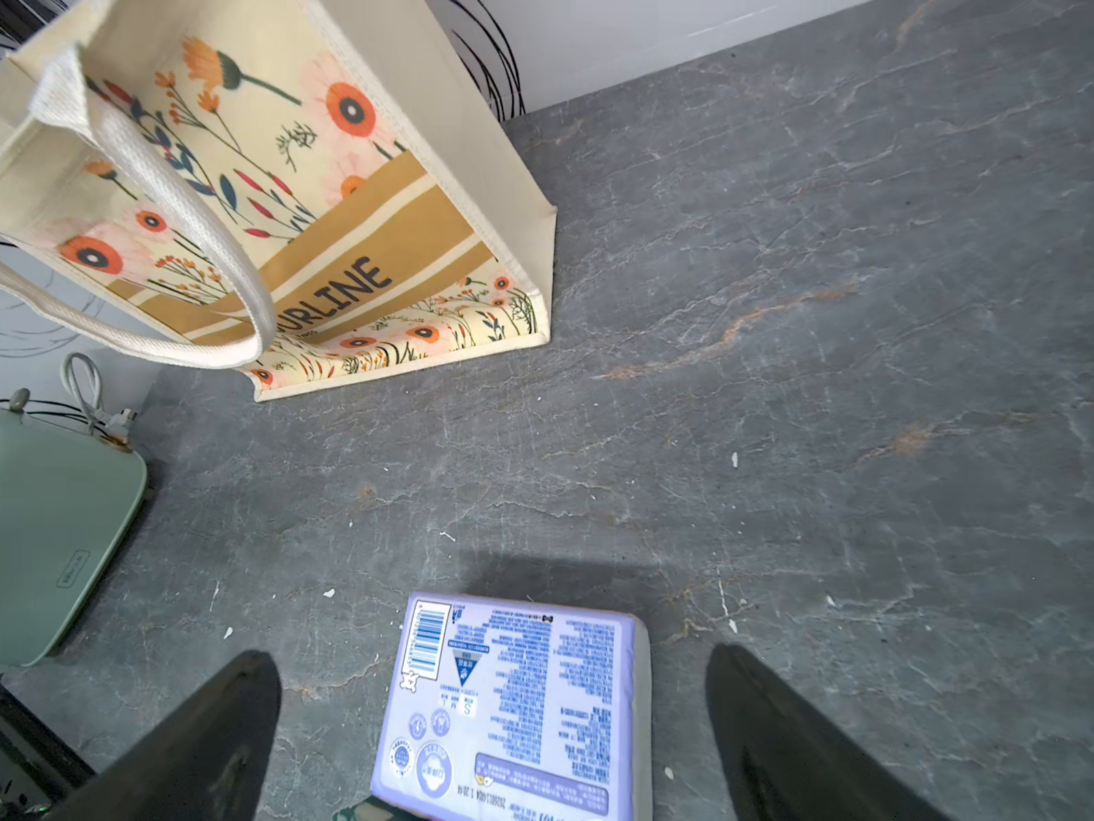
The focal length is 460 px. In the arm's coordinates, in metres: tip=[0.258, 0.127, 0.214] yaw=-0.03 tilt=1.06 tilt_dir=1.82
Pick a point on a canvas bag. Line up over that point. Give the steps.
Canvas bag: pixel (256, 163)
Where the gripper would land: (639, 688)
Gap right in the image ≈ -0.137 m
Gap up in the image ≈ 0.227 m
Image right, in the arm's axes = (cos(yaw), sin(yaw)) = (cos(-0.03), sin(-0.03)) = (1.000, -0.030)
Image up, in the arm's axes = (-sin(yaw), cos(yaw)) = (0.030, 1.000)
Move = gap right × image right + gap up × image up = -0.137 × (1.000, -0.030) + 0.227 × (0.030, 1.000) = (-0.130, 0.231) m
Goal = tip + move = (0.258, 0.127) + (-0.130, 0.231) = (0.128, 0.358) m
Length of the move = √((-0.130)² + 0.231²) = 0.265 m
Lined up before moving (within 0.02 m)? 0.265 ≥ 0.02, so no
